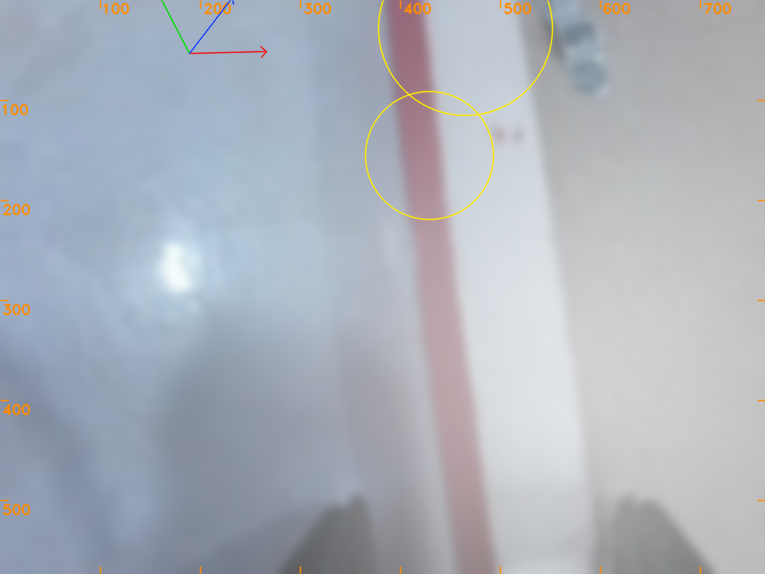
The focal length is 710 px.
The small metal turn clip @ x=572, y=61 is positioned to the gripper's right.
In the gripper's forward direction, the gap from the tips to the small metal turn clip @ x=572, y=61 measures 5.3 cm.
